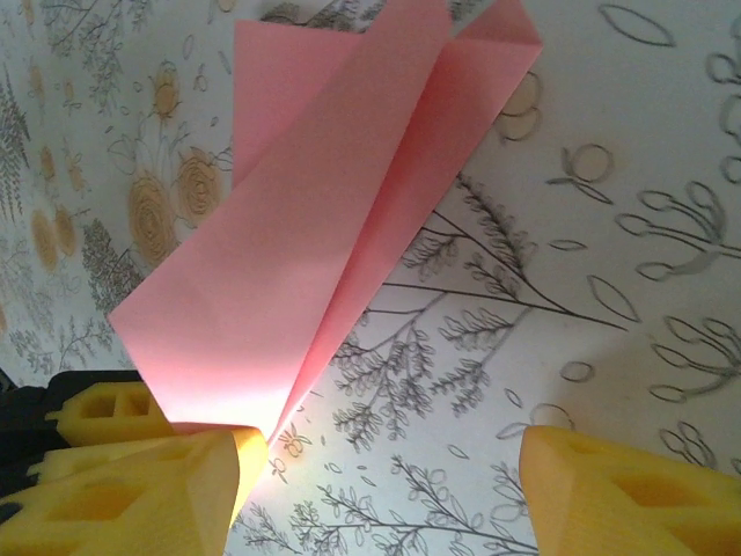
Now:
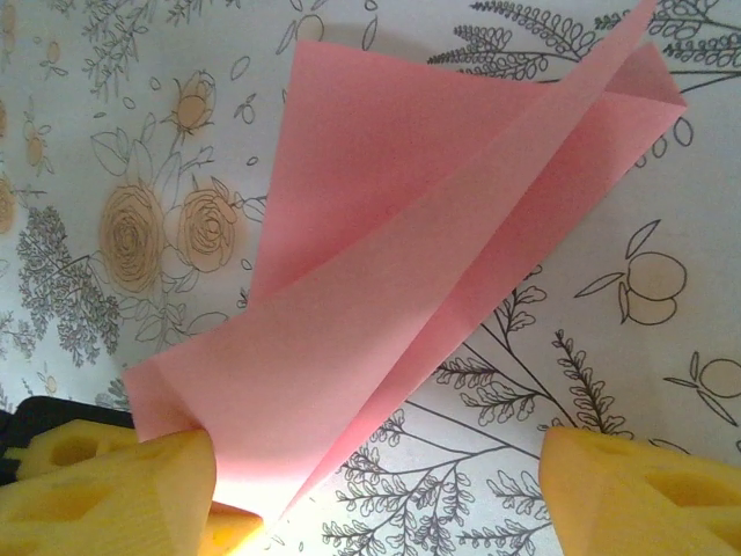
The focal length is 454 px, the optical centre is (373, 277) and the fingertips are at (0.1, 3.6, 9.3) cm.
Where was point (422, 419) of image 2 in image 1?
[378, 293]
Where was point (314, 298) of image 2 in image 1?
[244, 211]
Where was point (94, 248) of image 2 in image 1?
[130, 241]
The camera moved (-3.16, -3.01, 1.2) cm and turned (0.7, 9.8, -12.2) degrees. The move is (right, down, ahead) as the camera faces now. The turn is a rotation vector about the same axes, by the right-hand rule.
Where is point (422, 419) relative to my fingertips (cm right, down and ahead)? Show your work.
In image 1: (378, 293)
Lens distortion: small
Without the rotation = (378, 293) rotated by (-0.7, -9.8, 12.2) degrees = (296, 291)
Disparity in y = 291 - 419 = -128 px
Pixels from centre = 291 - 277 = 14 px
Depth = (focal length * move down - pixels from centre * move ahead) / disparity = (454 * (-3.01) - 14 * 1.2) / (-128) = (-1366.54 - 16.8) / (-128) = -1383.34 / (-128) = 10.8 cm
Right of the camera = (x - centre x) * depth / focal length = (422 - 373) * 10.8 / 454 = 1.2 cm
Down from the camera = (y - centre y) * depth / focal length = (419 - 277) * 10.8 / 454 = 3.4 cm
Offset = (right, down, depth) - fingertips = (1.2, 3.4, 10.8) - (0.1, 3.6, 9.3) = (1.1, -0.2, 1.5) cm
Between the fingers? maybe
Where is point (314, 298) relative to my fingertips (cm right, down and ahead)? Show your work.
In image 1: (244, 211)
Lens distortion: small
Without the rotation = (244, 211) rotated by (-0.7, -9.8, 12.2) degrees = (174, 177)
Disparity in x = 174 - 314 = -140 px
Pixels from centre = 174 - 373 = -199 px
Depth = (focal length * move right - pixels from centre * move ahead) / disparity = (454 * (-3.16) - (-199) * 1.2) / (-140) = (-1434.64 - (-238.8)) / (-140) = -1195.84 / (-140) = 8.5 cm
Right of the camera = (x - centre x) * depth / focal length = (314 - 373) * 8.5 / 454 = -1.1 cm
Down from the camera = (y - centre y) * depth / focal length = (298 - 277) * 8.5 / 454 = 0.4 cm
Offset = (right, down, depth) - fingertips = (-1.1, 0.4, 8.5) - (0.1, 3.6, 9.3) = (-1.2, -3.2, -0.8) cm
Between the fingers? no
